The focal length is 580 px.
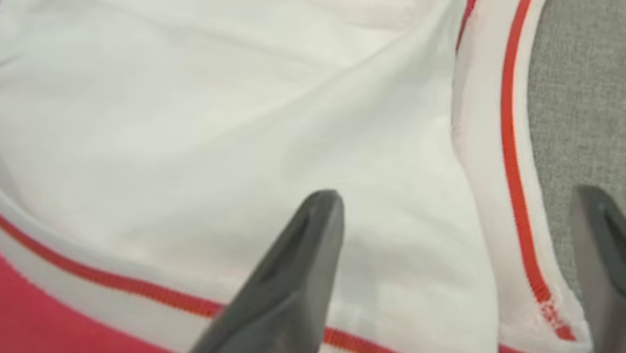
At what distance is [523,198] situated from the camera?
0.15 meters

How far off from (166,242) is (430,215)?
2.47 inches

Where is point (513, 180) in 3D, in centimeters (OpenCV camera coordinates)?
(5.3, 0.1, 14.9)

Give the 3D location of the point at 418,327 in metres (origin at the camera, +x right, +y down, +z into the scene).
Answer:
(0.024, 0.034, 0.129)

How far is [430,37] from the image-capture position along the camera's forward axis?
0.15m

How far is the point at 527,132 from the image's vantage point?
155 mm

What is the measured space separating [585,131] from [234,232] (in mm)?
99

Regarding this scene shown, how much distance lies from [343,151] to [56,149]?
76mm

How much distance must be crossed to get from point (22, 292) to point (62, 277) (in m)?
0.01

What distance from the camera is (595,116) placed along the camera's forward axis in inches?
6.13

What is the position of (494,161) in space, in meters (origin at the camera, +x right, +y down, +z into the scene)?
(0.049, -0.004, 0.152)

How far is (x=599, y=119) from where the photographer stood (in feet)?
0.51

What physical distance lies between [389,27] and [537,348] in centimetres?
10.0

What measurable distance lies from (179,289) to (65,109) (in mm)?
63

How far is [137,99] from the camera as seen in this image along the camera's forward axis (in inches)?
6.70

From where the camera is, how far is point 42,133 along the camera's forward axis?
16.9cm

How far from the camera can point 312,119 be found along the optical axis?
0.15 meters

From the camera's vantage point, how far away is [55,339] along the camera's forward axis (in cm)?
14.8
